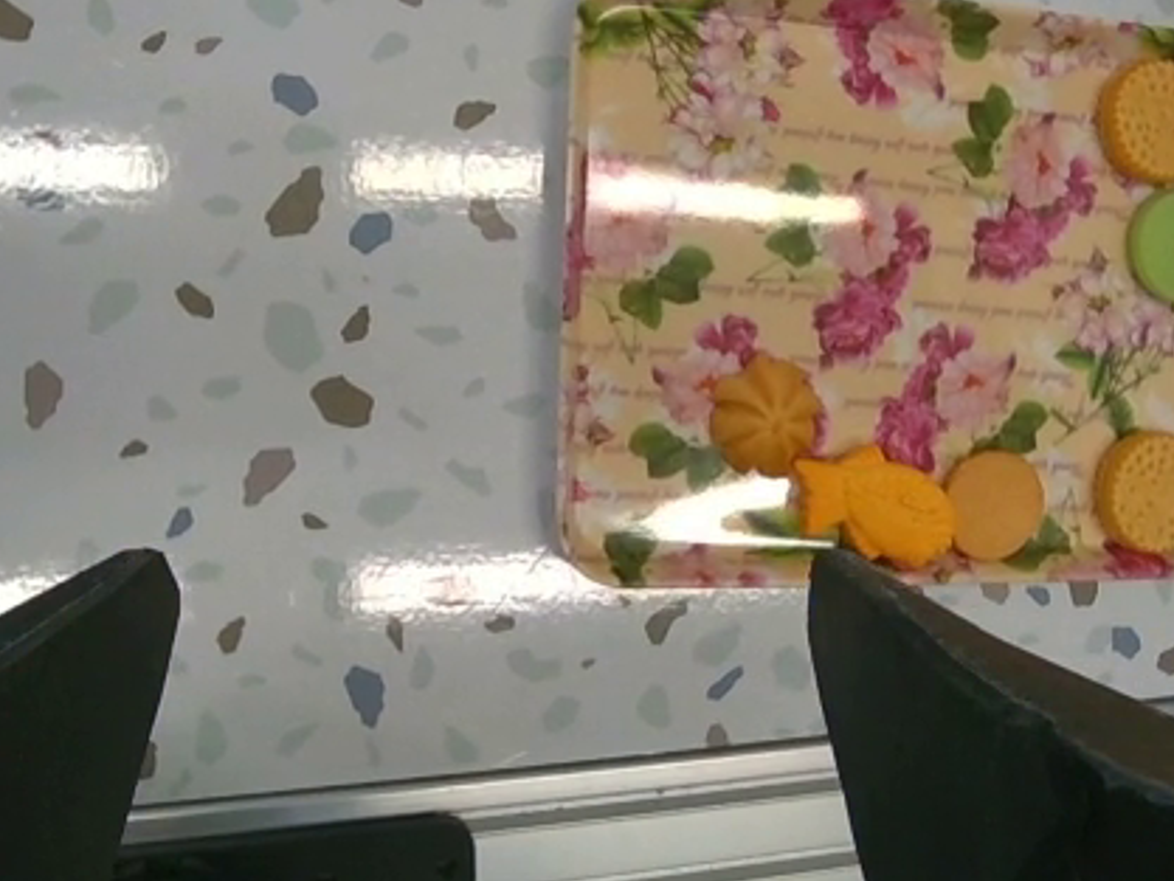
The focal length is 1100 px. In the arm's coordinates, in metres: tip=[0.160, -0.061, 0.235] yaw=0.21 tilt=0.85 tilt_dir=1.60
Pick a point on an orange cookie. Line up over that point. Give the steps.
Orange cookie: pixel (995, 485)
Where the gripper would land: (372, 452)
Offset right in the image: about 0.231 m
Offset up in the image: about -0.014 m
Image right, in the arm's axes = (cos(yaw), sin(yaw)) = (cos(0.21), sin(0.21)) = (0.978, 0.208)
Image up, in the arm's axes = (-sin(yaw), cos(yaw)) = (-0.208, 0.978)
Move = offset right * image right + offset up * image up = 0.231 * (0.978, 0.208) + (-0.014) * (-0.208, 0.978) = (0.229, 0.034) m
Goal = tip + move = (0.160, -0.061) + (0.229, 0.034) = (0.389, -0.027) m
Length of the move = sqrt(0.229^2 + 0.034^2) = 0.232 m
Lined up before the move (within 0.02 m)? 0.232 >= 0.02, so no
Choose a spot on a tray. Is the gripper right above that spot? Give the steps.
Tray: pixel (857, 184)
Where the gripper would land: (372, 452)
Offset right in the image: about 0.175 m
Offset up in the image: about 0.097 m
Image right, in the arm's axes = (cos(yaw), sin(yaw)) = (cos(0.21), sin(0.21)) = (0.978, 0.208)
Image up, in the arm's axes = (-sin(yaw), cos(yaw)) = (-0.208, 0.978)
Move = offset right * image right + offset up * image up = 0.175 * (0.978, 0.208) + 0.097 * (-0.208, 0.978) = (0.151, 0.131) m
Goal = tip + move = (0.160, -0.061) + (0.151, 0.131) = (0.311, 0.070) m
Length of the move = sqrt(0.151^2 + 0.131^2) = 0.200 m
Lined up (within 0.02 m)? 0.200 >= 0.02, so no
